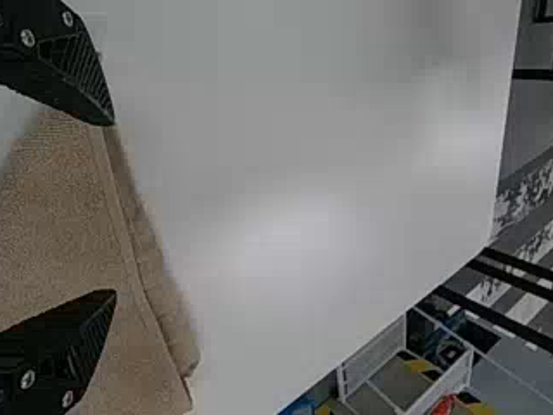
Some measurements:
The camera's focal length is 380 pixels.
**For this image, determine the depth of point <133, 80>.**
Roughly 28 cm from the viewpoint.

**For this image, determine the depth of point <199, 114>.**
Roughly 32 cm from the viewpoint.

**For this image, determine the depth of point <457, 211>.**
Roughly 65 cm from the viewpoint.

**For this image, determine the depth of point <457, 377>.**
Roughly 192 cm from the viewpoint.

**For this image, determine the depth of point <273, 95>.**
Roughly 36 cm from the viewpoint.

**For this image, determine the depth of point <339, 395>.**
Roughly 211 cm from the viewpoint.

